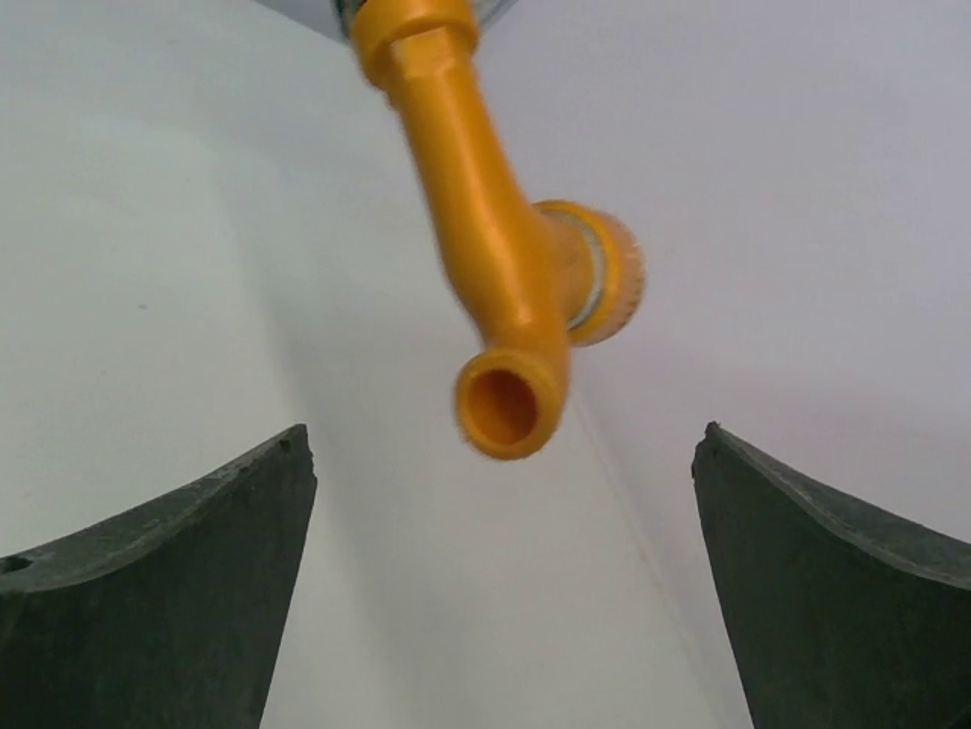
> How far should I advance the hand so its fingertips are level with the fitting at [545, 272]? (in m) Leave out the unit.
0.016
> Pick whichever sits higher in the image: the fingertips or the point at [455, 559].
the fingertips
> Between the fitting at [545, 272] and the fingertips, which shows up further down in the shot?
the fingertips
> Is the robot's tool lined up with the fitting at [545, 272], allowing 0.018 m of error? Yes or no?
no
